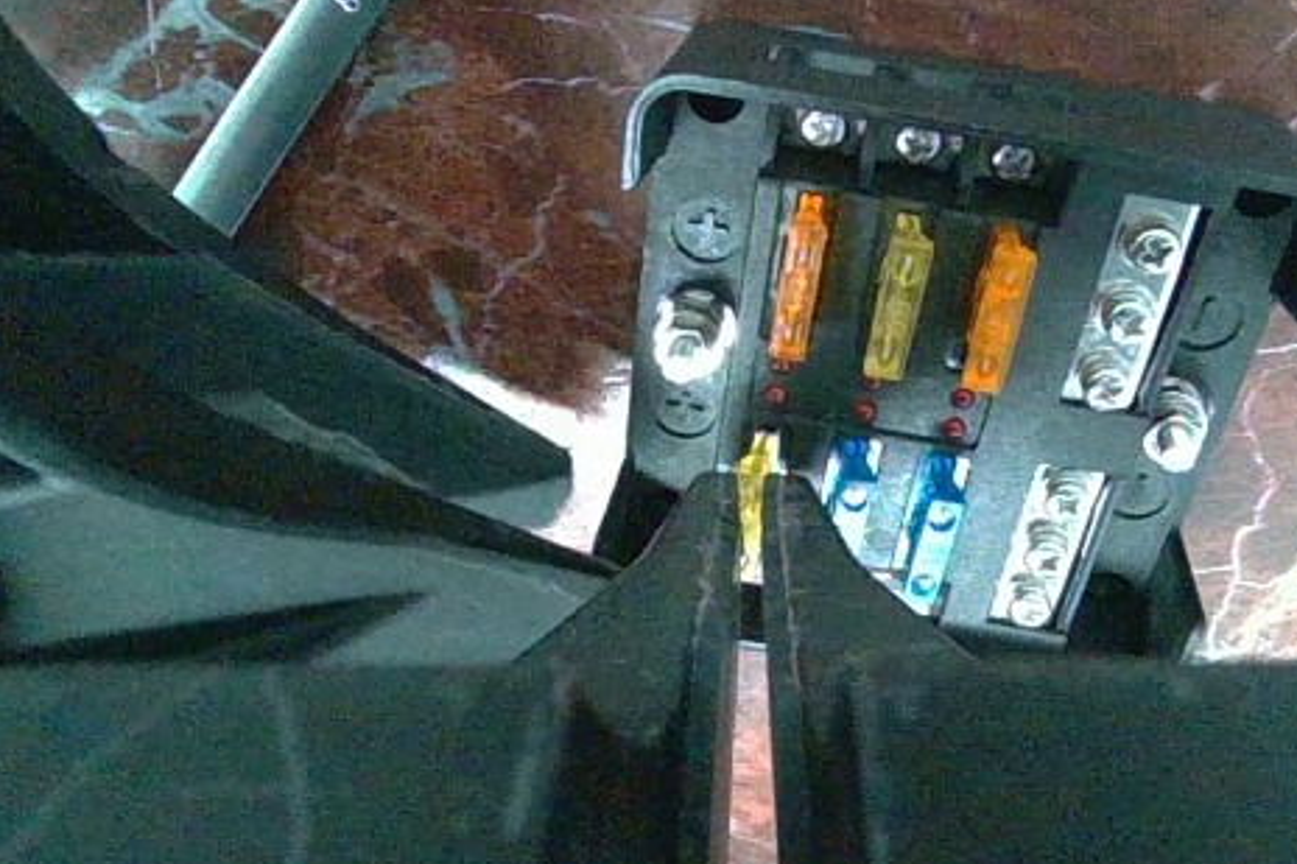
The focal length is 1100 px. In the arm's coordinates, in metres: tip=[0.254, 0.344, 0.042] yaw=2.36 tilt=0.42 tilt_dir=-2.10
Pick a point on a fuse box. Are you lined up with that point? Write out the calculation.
Fuse box: pixel (1066, 278)
Where the gripper would land: (729, 452)
Gap right in the image ≈ 0.043 m
Gap up in the image ≈ 0.031 m
Image right, in the arm's axes = (cos(yaw), sin(yaw)) = (cos(2.36), sin(2.36)) = (-0.710, 0.704)
Image up, in the arm's axes = (-sin(yaw), cos(yaw)) = (-0.704, -0.710)
Move = gap right × image right + gap up × image up = 0.043 × (-0.710, 0.704) + 0.031 × (-0.704, -0.710) = (-0.052, 0.008) m
Target = tip + move = (0.254, 0.344) + (-0.052, 0.008) = (0.202, 0.352) m
Length of the move = √((-0.052)² + 0.008²) = 0.053 m
Lined up (within 0.02 m)? 0.053 ≥ 0.02, so no
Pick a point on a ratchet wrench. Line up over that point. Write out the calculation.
Ratchet wrench: pixel (331, 23)
Where the gripper would land: (729, 452)
Gap right in the image ≈ -0.058 m
Gap up in the image ≈ 0.055 m
Image right, in the arm's axes = (cos(yaw), sin(yaw)) = (cos(2.36), sin(2.36)) = (-0.710, 0.704)
Image up, in the arm's axes = (-sin(yaw), cos(yaw)) = (-0.704, -0.710)
Move = gap right × image right + gap up × image up = -0.058 × (-0.710, 0.704) + 0.055 × (-0.704, -0.710) = (0.002, -0.080) m
Target = tip + move = (0.254, 0.344) + (0.002, -0.080) = (0.256, 0.264) m
Length of the move = √(0.002² + (-0.080)²) = 0.080 m
Lined up already (within 0.02 m)? 0.080 ≥ 0.02, so no
